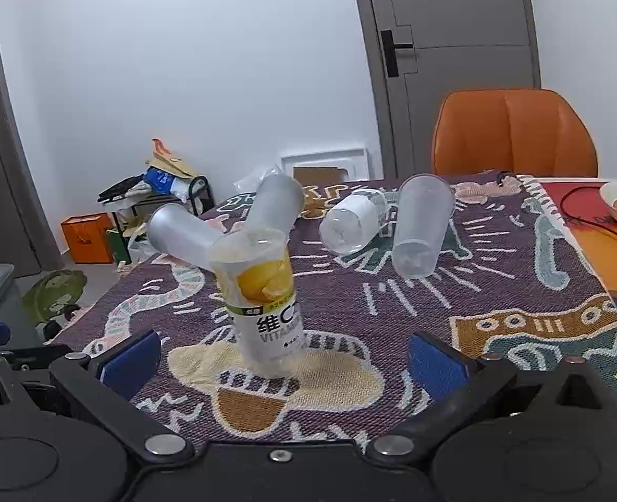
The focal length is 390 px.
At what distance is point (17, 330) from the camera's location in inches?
51.18

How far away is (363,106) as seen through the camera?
1.826 meters

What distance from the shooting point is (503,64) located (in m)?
1.557

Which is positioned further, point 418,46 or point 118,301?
point 418,46

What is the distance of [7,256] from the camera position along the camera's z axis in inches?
96.69

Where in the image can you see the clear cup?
[420, 228]

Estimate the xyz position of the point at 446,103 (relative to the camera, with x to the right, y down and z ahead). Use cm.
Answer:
(36.2, -37.8, 91.6)

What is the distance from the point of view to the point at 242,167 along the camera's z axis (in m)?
2.105

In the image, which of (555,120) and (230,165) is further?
(230,165)

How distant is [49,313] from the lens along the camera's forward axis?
6.419 ft

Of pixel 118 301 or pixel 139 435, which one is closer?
pixel 139 435

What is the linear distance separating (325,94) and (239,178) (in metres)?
0.676

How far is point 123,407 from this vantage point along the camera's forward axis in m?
0.066

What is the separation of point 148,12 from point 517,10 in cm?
194.2

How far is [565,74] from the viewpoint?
124.1 centimetres

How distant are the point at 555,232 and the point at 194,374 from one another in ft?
1.549

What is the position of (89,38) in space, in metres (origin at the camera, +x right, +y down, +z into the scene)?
(-1.320, -1.304, 1.852)

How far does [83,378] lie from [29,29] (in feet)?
9.868
